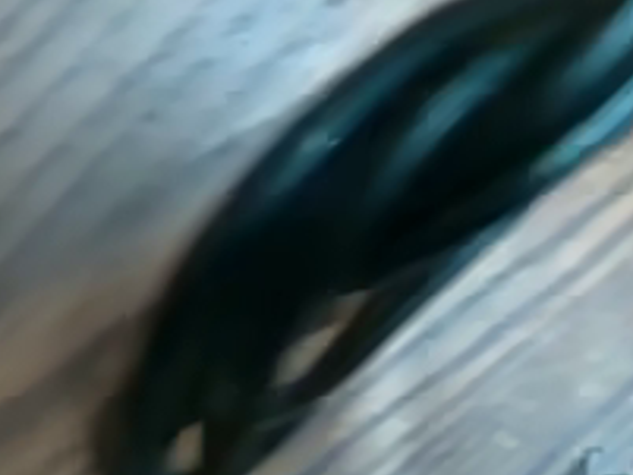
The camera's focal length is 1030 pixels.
Tell me how far into the scene the point at (x=335, y=171) sits, measured from the camera. [centimeters] Tell me briefly.
Answer: The depth is 15.9 centimetres.
From the camera, how far is the point at (x=329, y=108) in centimeters? Tell me briefly.
Answer: It's roughly 16.3 centimetres from the lens.
Distance from the point at (x=329, y=108) to the point at (x=77, y=133) in centimeters? Tell me briefly.
Answer: Looks like 4.0 centimetres.
Give me the range from the camera to the point at (x=370, y=397). [centimeters] Tell me briefly.
Answer: I'd say 16.5 centimetres.
How much distance separates the camera from the point at (x=363, y=473) in centimeters? Tell me briefly.
Answer: Its depth is about 16.5 centimetres.
